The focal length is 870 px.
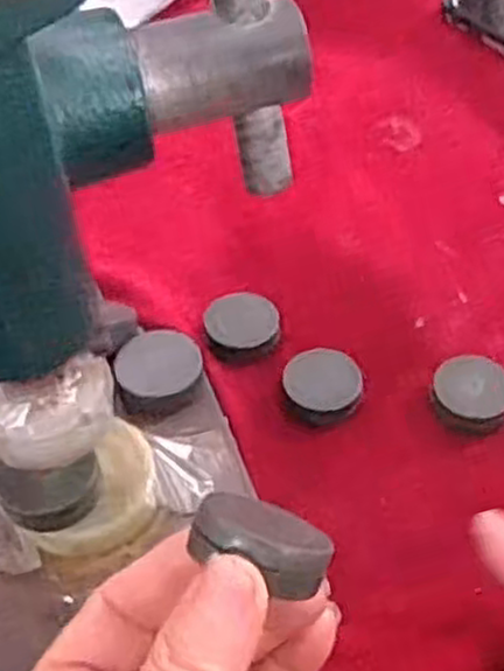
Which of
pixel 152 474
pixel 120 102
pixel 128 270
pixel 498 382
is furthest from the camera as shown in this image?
pixel 128 270

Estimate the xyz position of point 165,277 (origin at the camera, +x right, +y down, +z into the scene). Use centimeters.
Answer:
(-4.1, -2.8, 41.5)

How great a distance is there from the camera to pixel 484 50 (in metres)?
0.56

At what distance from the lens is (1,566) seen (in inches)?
11.41

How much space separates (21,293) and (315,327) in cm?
19.5

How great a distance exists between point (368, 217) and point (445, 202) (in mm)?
43

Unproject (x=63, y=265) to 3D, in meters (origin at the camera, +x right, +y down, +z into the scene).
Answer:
(-0.047, -0.017, 0.221)

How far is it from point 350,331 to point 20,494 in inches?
6.70

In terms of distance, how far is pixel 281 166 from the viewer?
23.9 centimetres

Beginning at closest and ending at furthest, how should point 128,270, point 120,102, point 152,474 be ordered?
1. point 120,102
2. point 152,474
3. point 128,270

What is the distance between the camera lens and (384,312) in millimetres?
400

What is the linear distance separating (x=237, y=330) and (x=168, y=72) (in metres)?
0.18

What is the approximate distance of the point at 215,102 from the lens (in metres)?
0.22

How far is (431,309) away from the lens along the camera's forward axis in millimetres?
400

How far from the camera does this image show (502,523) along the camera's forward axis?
266mm

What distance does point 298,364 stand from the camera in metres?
0.36

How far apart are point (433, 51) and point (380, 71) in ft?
0.14

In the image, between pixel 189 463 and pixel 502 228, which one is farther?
pixel 502 228

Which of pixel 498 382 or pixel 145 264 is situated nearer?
pixel 498 382

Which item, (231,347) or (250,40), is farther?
(231,347)

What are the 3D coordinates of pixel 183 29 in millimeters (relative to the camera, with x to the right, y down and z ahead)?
(-17, -75, 216)

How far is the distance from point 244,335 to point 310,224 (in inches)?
3.62

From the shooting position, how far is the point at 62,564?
286 millimetres
